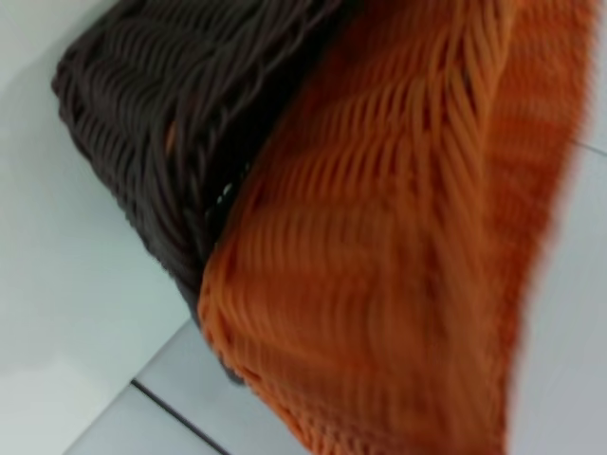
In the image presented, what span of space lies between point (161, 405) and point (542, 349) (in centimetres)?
29.4

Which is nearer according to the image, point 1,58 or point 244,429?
point 1,58

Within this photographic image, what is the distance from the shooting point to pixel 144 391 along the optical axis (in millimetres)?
401

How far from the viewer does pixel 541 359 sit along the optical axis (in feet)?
1.496

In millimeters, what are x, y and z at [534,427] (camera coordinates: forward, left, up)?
(432, -167, -149)

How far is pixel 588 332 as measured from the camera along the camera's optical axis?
18.29 inches

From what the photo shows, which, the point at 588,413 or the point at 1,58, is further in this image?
the point at 588,413

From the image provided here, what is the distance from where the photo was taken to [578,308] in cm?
47.3

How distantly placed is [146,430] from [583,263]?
14.50 inches

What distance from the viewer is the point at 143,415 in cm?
39.5

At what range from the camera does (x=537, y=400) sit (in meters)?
0.442

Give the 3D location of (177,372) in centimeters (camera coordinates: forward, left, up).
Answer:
(40.7, 9.3, -10.1)

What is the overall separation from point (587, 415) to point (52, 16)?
434 mm

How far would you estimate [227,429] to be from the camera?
39.6 cm

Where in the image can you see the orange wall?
(398, 256)

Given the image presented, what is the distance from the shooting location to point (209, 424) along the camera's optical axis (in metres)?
0.397

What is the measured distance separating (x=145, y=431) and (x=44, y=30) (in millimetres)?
283
